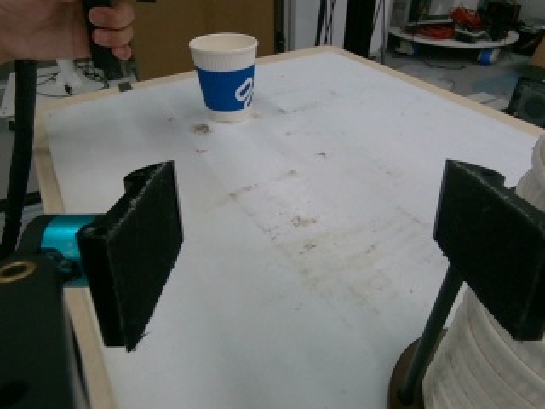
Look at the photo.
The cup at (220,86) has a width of 2.6 inches.
